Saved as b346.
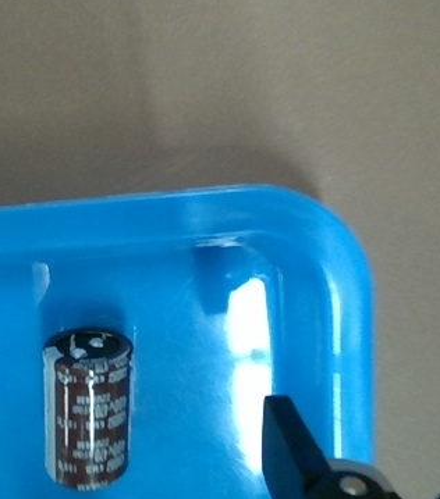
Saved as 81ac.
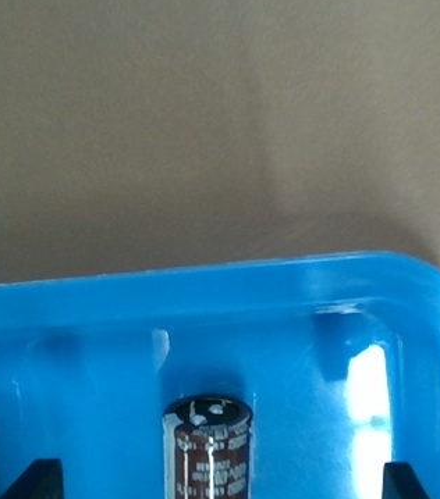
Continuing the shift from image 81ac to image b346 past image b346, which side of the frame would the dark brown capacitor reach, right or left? Left
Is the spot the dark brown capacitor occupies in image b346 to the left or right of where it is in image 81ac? Left
